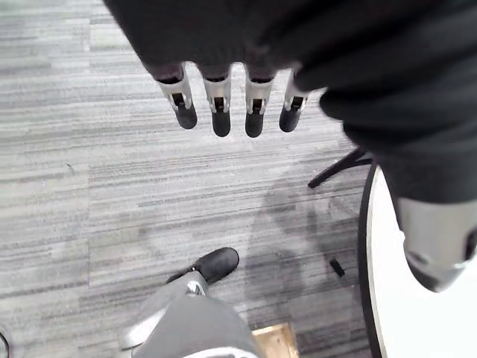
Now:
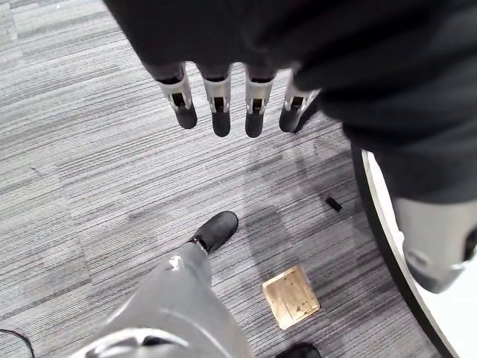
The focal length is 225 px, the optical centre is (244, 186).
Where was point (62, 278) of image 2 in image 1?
[63, 274]
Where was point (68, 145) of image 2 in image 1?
[105, 151]
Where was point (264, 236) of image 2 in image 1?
[260, 282]
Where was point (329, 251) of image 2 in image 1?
[322, 316]
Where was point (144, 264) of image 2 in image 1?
[140, 280]
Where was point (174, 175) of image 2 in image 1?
[189, 201]
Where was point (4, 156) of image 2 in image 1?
[47, 149]
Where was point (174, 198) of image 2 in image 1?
[184, 223]
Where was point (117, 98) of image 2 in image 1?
[159, 120]
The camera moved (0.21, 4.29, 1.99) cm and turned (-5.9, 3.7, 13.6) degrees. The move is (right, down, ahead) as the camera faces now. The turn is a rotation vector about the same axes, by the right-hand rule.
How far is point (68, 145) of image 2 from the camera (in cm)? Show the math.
Match in image 1: (105, 151)
Lens distortion: small
Without the rotation = (105, 151) rotated by (5.9, -3.7, -13.6) degrees = (74, 163)
Parallax in y = 163 - 145 = 18 px
Pixels from centre = 163 - 186 = -23 px
Depth = (focal length · move down - pixels from centre · move ahead) / parallax = (225 · 4.29 - (-23) · 1.99) / 18 = (965.25 - (-45.77)) / 18 = 1011.02 / 18 = 56.2 cm
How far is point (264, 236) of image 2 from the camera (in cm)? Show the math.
Match in image 1: (260, 282)
Lens distortion: small
Without the rotation = (260, 282) rotated by (5.9, -3.7, -13.6) degrees = (264, 251)
Parallax in y = 251 - 236 = 15 px
Pixels from centre = 251 - 186 = 65 px
Depth = (focal length · move down - pixels from centre · move ahead) / parallax = (225 · 4.29 - 65 · 1.99) / 15 = (965.25 - 129.35) / 15 = 835.9 / 15 = 55.7 cm
